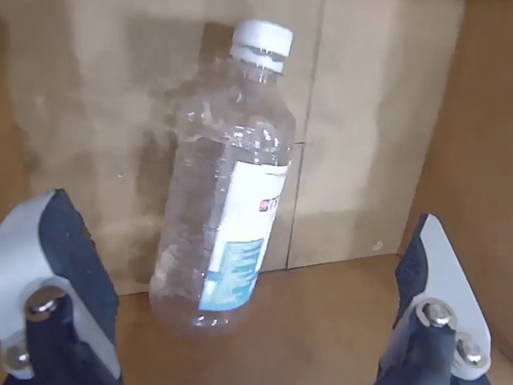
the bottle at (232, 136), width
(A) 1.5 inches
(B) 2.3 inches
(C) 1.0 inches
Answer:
(B)
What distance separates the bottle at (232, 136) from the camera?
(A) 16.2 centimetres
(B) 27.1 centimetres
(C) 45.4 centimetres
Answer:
(A)
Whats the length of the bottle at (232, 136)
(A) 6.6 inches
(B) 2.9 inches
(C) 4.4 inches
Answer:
(A)
